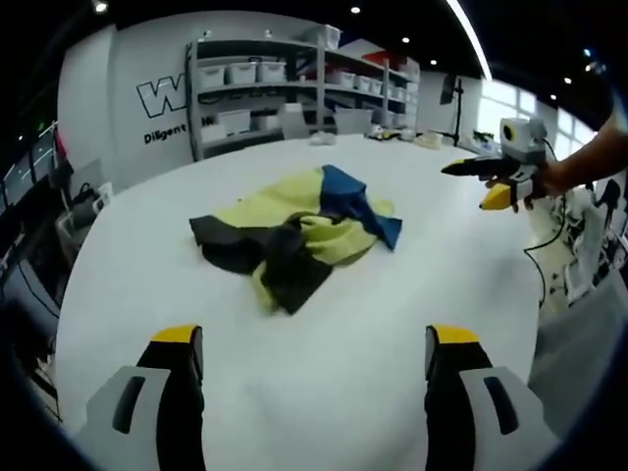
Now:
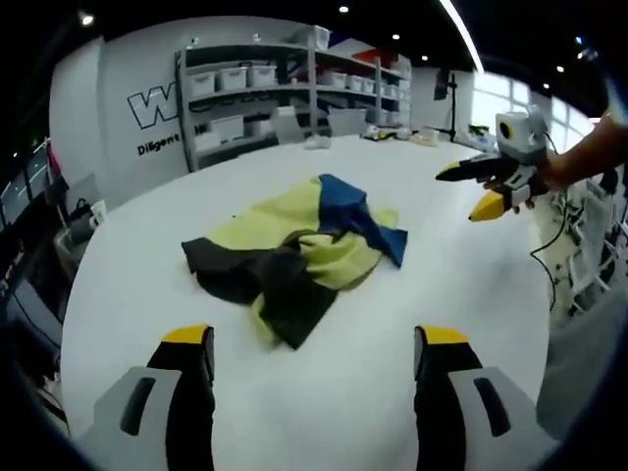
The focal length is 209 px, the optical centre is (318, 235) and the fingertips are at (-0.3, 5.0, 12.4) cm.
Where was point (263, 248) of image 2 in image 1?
[266, 226]
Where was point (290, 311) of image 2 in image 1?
[289, 281]
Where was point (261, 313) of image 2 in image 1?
[262, 278]
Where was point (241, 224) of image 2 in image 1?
[247, 206]
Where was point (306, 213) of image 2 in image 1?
[308, 198]
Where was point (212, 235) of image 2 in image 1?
[219, 214]
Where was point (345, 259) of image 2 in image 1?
[343, 238]
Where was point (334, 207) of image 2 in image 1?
[334, 195]
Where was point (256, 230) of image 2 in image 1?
[260, 211]
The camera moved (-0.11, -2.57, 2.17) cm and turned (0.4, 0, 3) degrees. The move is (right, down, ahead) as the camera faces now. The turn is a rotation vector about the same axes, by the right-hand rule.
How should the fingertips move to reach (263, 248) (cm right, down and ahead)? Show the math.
In image 1: (266, 226)
Lens distortion: small
Corrected for the turn = (266, 226) rotated by (-0.4, 0, -3) degrees = (266, 230)
Disparity in y = 230 - 248 = -18 px
Pixels from centre = 230 - 235 = -5 px
Depth = (focal length * move down - pixels from centre * move ahead) / disparity = (209 * (-2.57) - (-5) * 2.17) / (-18) = (-537.13 - (-10.85)) / (-18) = -526.28 / (-18) = 29.2 cm
Right of the camera = (x - centre x) * depth / focal length = (263 - 318) * 29.2 / 209 = -7.7 cm
Down from the camera = (y - centre y) * depth / focal length = (248 - 235) * 29.2 / 209 = 1.8 cm
From the fingertips = (right, down, depth) - fingertips = (-7.7, 1.8, 29.2) - (-0.3, 5.0, 12.4) = (-7.4, -3.2, 16.8) cm
Would closing now pinch that exact spot? no
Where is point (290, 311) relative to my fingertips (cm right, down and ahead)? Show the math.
In image 1: (289, 281)
Lens distortion: too large to triangulate
Estimated depth ~ 20.4 cm
Right of the camera ~ -2.8 cm
Down from the camera ~ 7.9 cm
From the fingertips = (right, down, depth) - fingertips = (-2.8, 7.9, 20.4) - (-0.3, 5.0, 12.4) = (-2.5, 2.9, 8.0) cm
Would closing now pinch that exact spot? no
